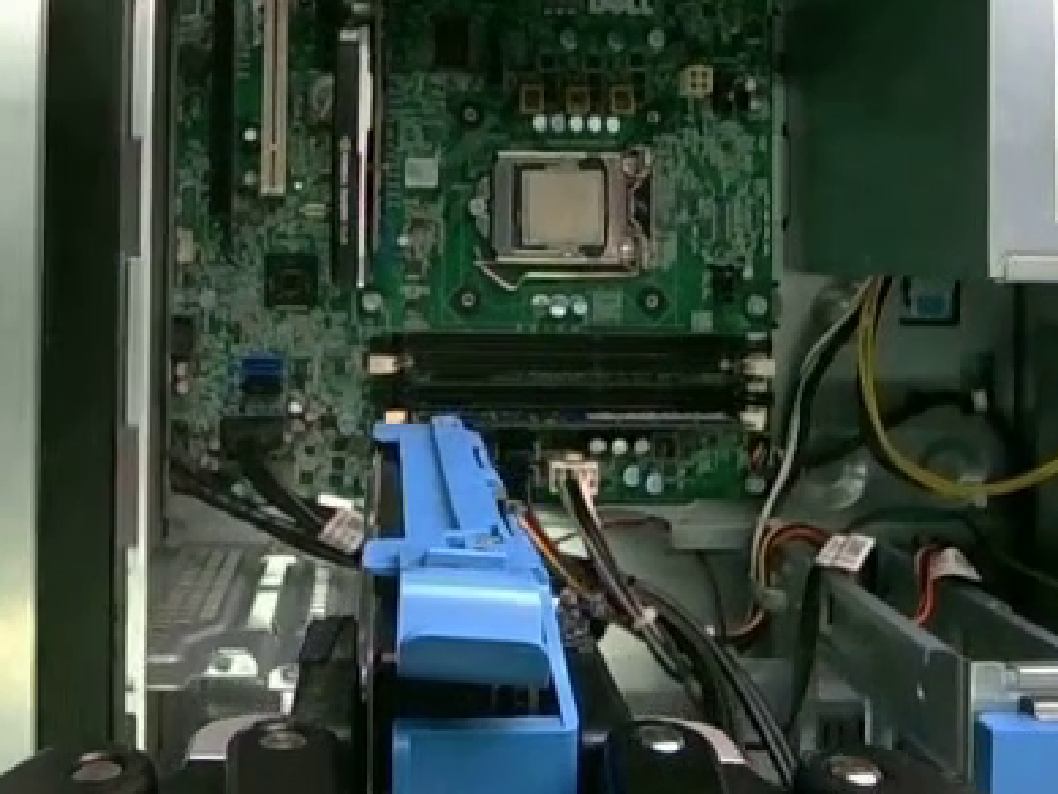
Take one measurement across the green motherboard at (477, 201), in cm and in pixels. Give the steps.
Physical size ≈ 24.3 cm
Edge pixels: (176, 198), (774, 204)
Size in pixels = √((774 - 176)² + (204 - 198)²) = 598 px
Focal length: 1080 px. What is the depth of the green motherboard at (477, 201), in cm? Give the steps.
Distance = focal length × physical size / size in pixels = 1080 × 24.3 / 598 = 43.9 cm
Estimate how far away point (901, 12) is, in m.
0.351
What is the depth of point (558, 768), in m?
0.118
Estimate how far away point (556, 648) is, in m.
0.127
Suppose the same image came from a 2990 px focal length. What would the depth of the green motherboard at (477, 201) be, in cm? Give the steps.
Distance = focal length × physical size / size in pixels = 2990 × 24.3 / 598 = 121.5 cm
